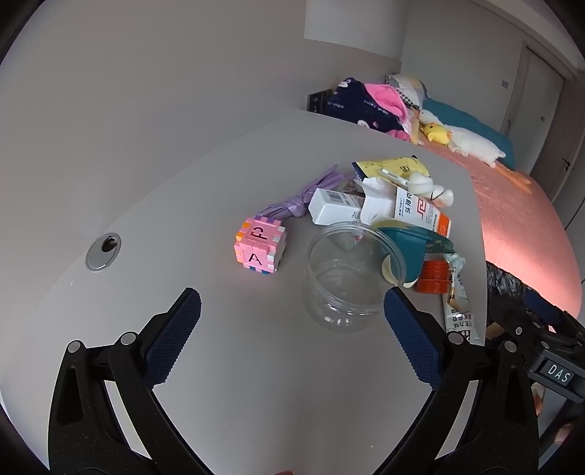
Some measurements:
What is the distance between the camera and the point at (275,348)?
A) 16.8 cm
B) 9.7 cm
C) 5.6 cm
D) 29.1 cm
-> A) 16.8 cm
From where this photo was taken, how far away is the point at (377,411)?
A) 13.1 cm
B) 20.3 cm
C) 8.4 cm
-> A) 13.1 cm
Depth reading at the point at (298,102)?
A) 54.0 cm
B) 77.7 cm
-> A) 54.0 cm
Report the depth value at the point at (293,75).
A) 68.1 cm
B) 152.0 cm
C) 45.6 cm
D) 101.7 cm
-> C) 45.6 cm
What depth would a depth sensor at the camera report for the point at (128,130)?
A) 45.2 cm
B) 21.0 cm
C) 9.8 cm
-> B) 21.0 cm
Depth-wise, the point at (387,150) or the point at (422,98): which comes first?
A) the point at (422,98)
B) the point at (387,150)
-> B) the point at (387,150)
